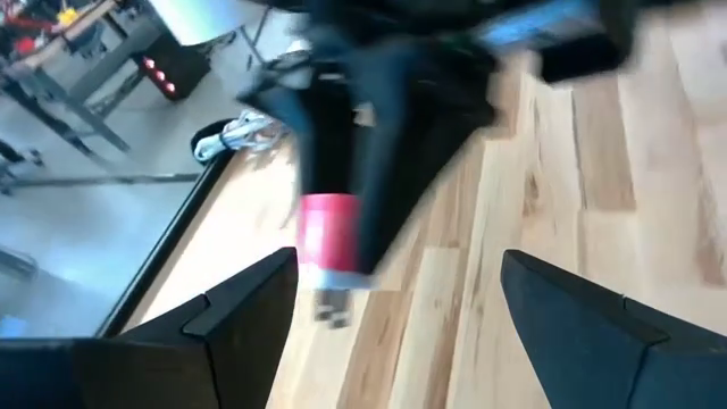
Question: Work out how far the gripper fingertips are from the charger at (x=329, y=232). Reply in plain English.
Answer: The gap from the gripper tips to the charger at (x=329, y=232) is around 3.1 cm.

